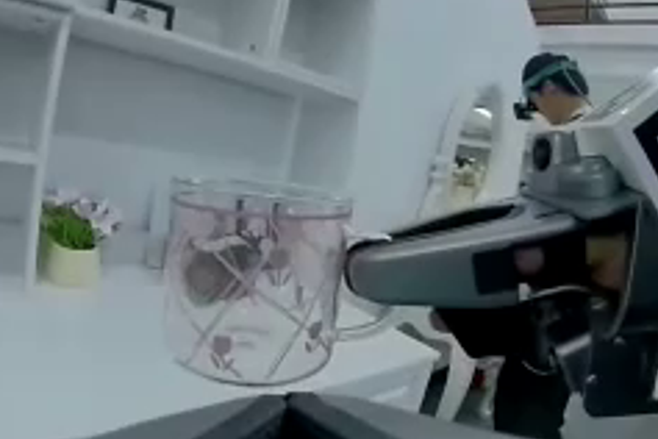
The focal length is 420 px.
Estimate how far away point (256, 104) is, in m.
1.159
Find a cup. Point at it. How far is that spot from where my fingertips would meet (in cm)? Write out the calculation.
Where the fingertips would meet: at (304, 370), depth ≈ 11.0 cm
Cup: at (254, 279), depth ≈ 16.5 cm
Forward = object depth − fingertip depth = 16.5 − 11.0 = 5.5 cm
Right of the fingertips ≈ -1.7 cm
Down from the fingertips ≈ -1.2 cm
Straight-line distance = √(forward² + right² + down²) = √(5.5² + (-1.7)² + (-1.2)²) = 5.9 cm
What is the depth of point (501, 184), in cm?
208.1
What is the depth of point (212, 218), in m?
0.166
